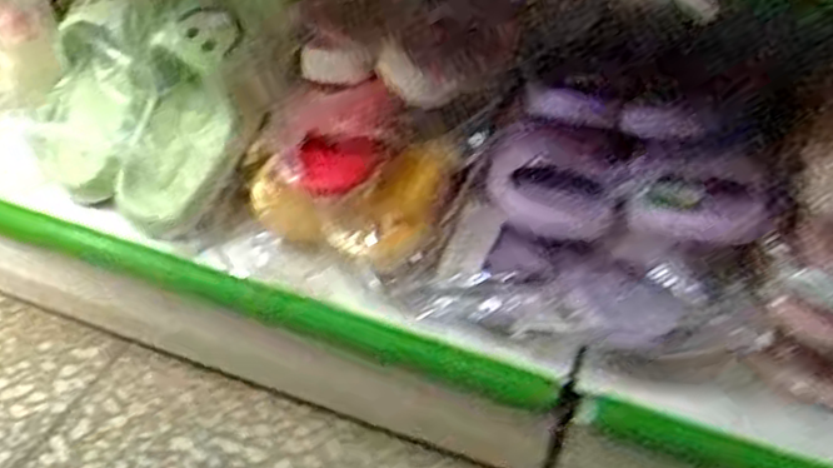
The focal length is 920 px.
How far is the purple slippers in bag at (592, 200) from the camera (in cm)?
73.1
